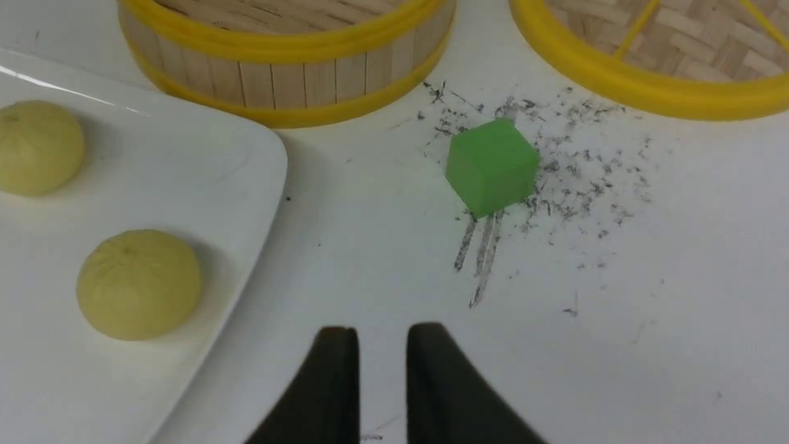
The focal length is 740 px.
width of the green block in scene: 0.049 meters
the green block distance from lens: 0.382 meters
